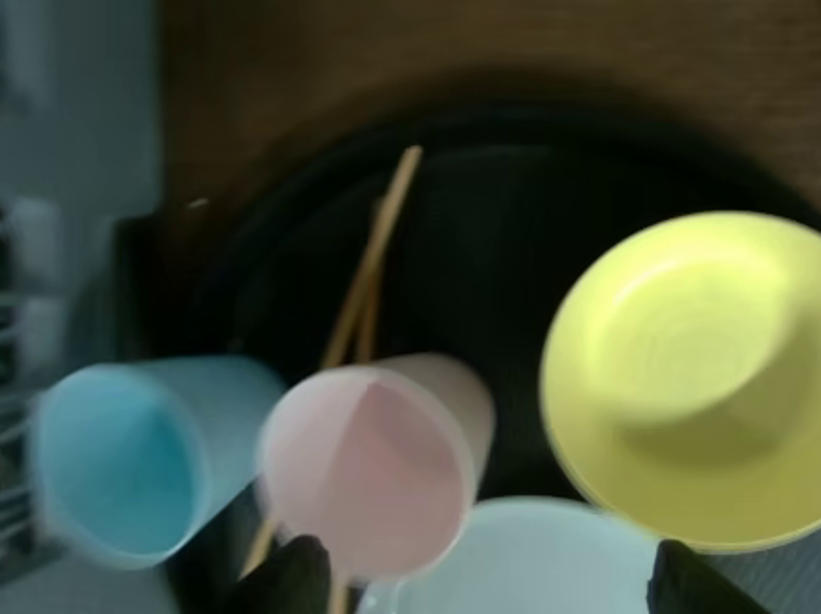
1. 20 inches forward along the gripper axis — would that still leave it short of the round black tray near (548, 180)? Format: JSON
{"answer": false}
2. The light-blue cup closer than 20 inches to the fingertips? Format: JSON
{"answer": true}
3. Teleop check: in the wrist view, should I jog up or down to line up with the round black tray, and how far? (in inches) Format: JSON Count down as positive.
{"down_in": -1.0}
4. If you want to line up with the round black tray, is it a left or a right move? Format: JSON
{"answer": "right"}
